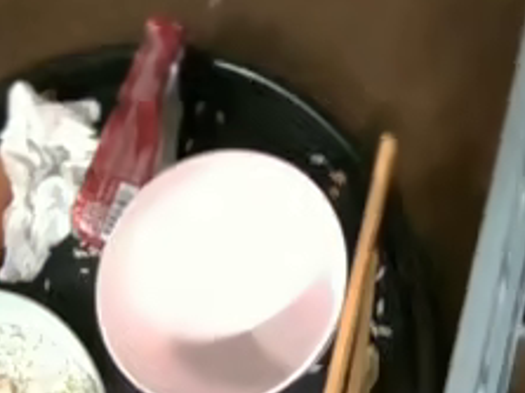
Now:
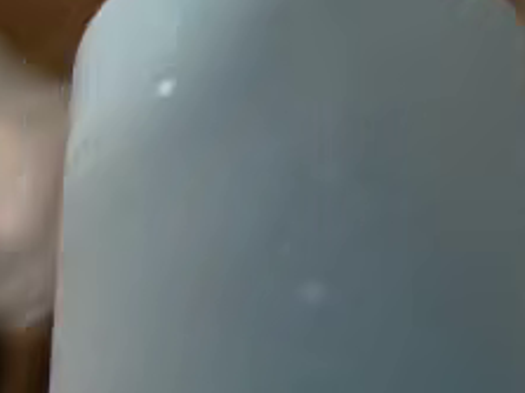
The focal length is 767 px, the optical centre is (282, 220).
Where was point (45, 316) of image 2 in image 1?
out of view
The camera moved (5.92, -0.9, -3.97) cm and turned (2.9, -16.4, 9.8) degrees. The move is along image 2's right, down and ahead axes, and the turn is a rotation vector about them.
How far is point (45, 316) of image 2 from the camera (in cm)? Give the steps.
In image 1: out of view, so can't triangulate
Estimated depth ~ 56.4 cm
